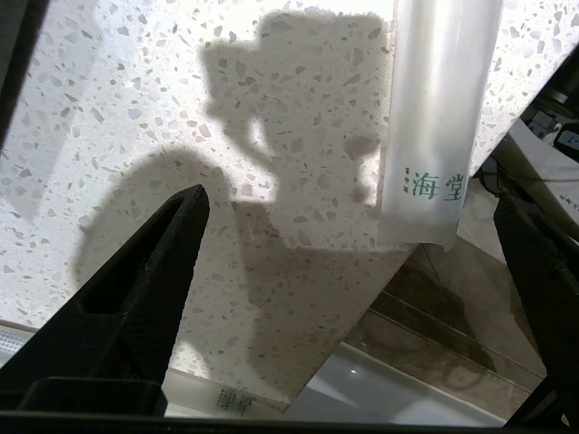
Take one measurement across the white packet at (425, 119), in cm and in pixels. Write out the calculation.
Actual size ≈ 2.9 cm
Opposite edges: (389, 116), (477, 124)
Size in the image = √((477 - 389)² + (124 - 116)²) = 88 px
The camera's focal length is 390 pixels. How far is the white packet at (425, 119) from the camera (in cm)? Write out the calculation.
Distance from the camera = focal length · actual size / size in the image = 390 · 2.9 / 88 = 12.9 cm
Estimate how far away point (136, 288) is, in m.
0.081
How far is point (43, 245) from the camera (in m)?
0.170
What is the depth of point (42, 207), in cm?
16.3
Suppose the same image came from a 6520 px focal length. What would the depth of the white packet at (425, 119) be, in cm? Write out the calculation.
Distance from the camera = focal length · actual size / size in the image = 6520 · 2.9 / 88 = 214.9 cm
